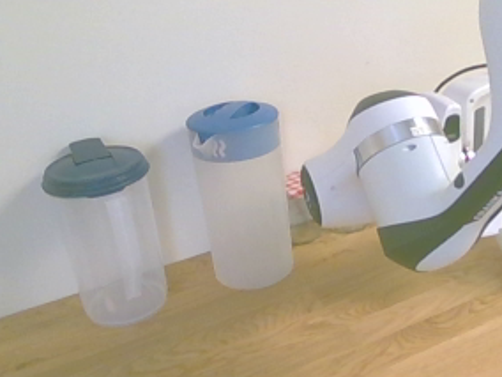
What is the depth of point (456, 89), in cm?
79.4
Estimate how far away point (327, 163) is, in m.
0.722
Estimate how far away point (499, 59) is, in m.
0.529
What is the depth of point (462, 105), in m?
0.777
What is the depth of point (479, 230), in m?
0.647
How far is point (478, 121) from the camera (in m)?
0.805
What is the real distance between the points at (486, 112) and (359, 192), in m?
0.185
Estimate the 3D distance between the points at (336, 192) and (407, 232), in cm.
10.8
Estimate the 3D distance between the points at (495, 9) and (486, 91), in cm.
27.3
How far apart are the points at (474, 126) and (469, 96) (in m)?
0.044
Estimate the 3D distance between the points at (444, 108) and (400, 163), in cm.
13.8
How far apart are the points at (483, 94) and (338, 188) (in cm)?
20.2
